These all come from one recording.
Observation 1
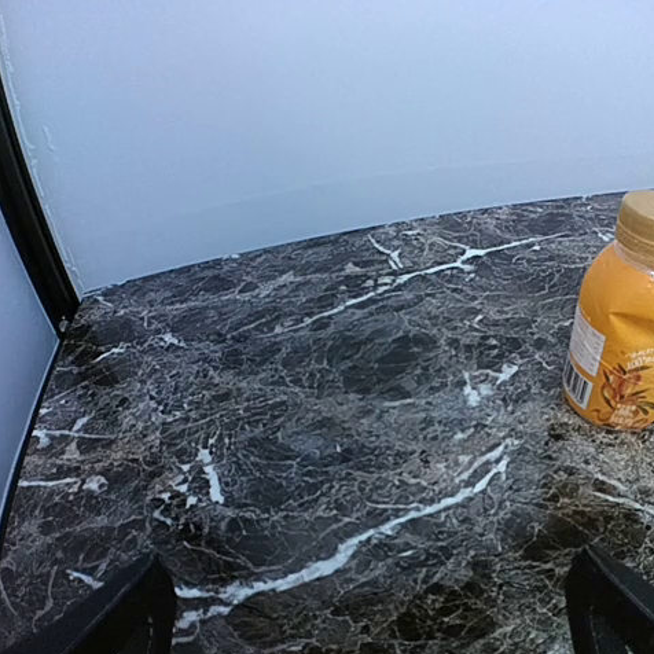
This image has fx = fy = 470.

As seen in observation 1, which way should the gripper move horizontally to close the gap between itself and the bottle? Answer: right
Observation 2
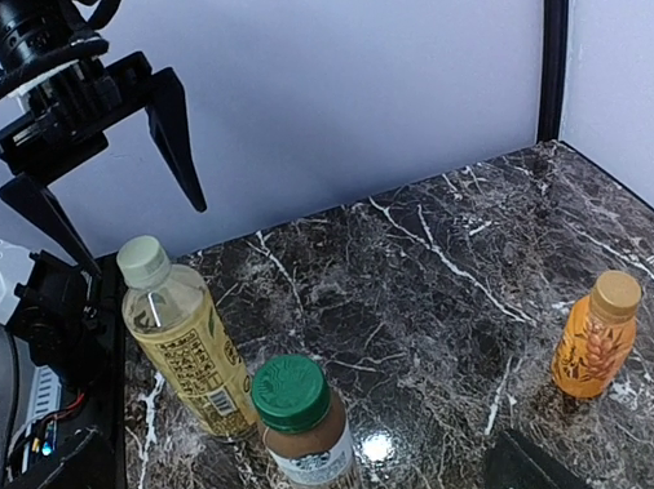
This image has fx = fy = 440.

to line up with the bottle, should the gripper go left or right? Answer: left
